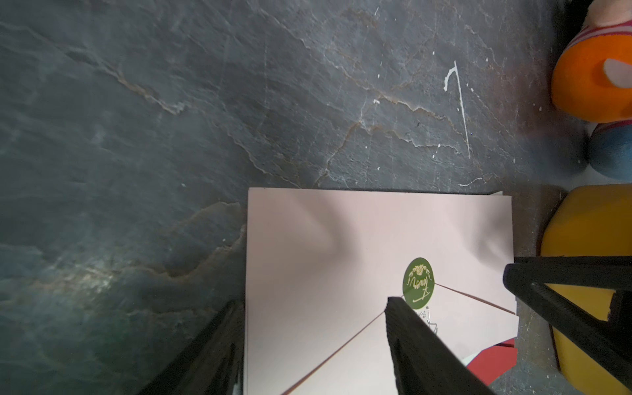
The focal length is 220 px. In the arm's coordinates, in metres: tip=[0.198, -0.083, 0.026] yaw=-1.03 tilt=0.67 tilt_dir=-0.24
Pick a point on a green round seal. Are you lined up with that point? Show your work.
Green round seal: pixel (418, 283)
Going straight down, the gripper lands at: (298, 296)
Error right in the image ≈ 0.088 m
Error up in the image ≈ -0.011 m, after correcting for the viewing angle (in raw pixels, the point is above the landing spot)
Image right, in the arm's axes = (cos(yaw), sin(yaw)) = (cos(-1.03), sin(-1.03)) = (0.515, -0.857)
Image up, in the arm's axes = (-sin(yaw), cos(yaw)) = (0.857, 0.515)
Move = error right × image right + error up × image up = 0.088 × (0.515, -0.857) + (-0.011) × (0.857, 0.515) = (0.036, -0.081) m
New position = tip + move = (0.198, -0.083) + (0.036, -0.081) = (0.234, -0.164) m
Distance to move = √(0.036² + (-0.081)²) = 0.089 m
Lined up (within 0.02 m)? 0.089 ≥ 0.02, so no
